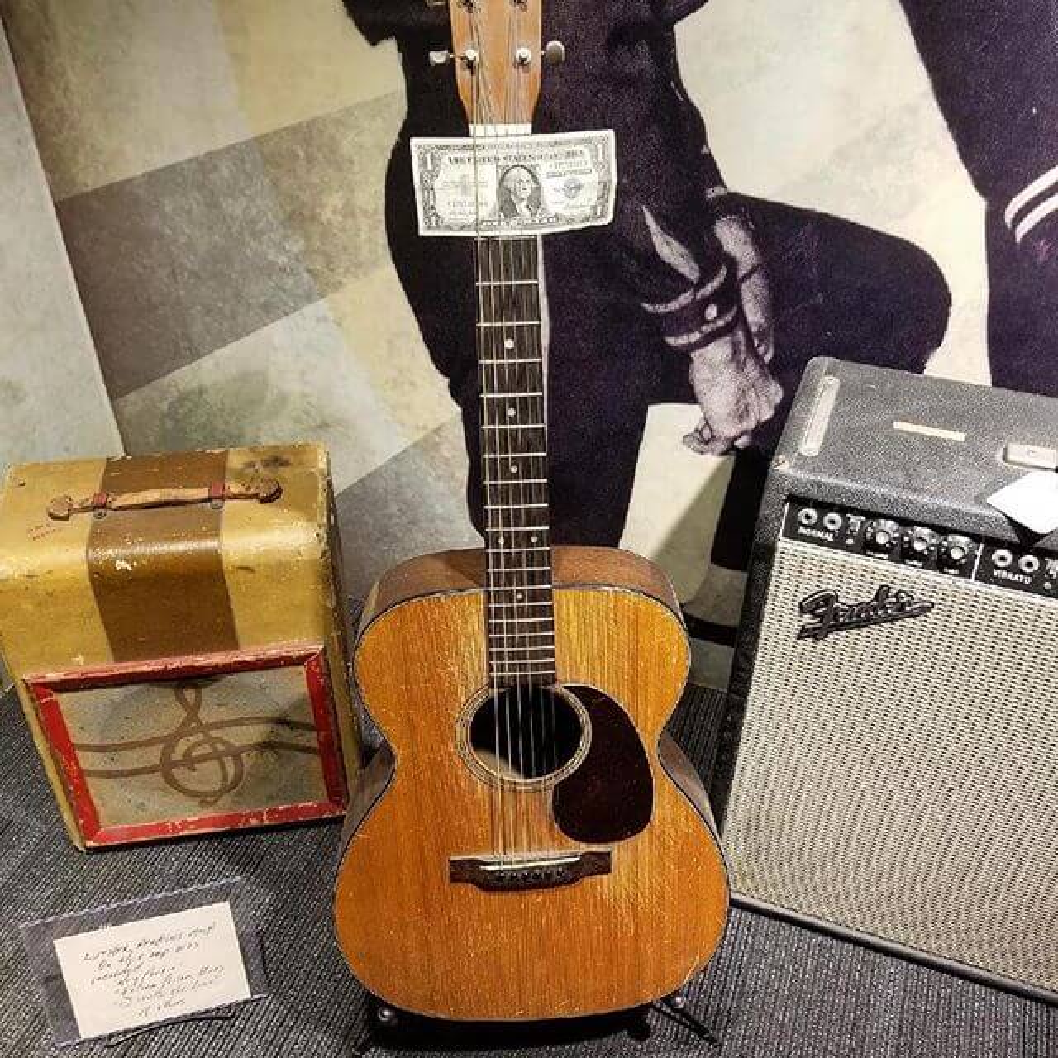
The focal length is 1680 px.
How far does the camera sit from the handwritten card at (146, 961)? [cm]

The handwritten card at (146, 961) is at a depth of 154 centimeters.

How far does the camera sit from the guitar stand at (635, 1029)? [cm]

The guitar stand at (635, 1029) is at a depth of 159 centimeters.

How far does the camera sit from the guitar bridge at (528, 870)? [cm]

The guitar bridge at (528, 870) is at a depth of 145 centimeters.

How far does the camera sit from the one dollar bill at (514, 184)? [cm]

The one dollar bill at (514, 184) is at a depth of 131 centimeters.

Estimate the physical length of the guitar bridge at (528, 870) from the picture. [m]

Taking its longest dimension, the guitar bridge at (528, 870) measures about 0.14 meters.

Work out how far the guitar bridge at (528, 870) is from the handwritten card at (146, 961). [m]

Between the guitar bridge at (528, 870) and the handwritten card at (146, 961), the distance is 0.38 meters.

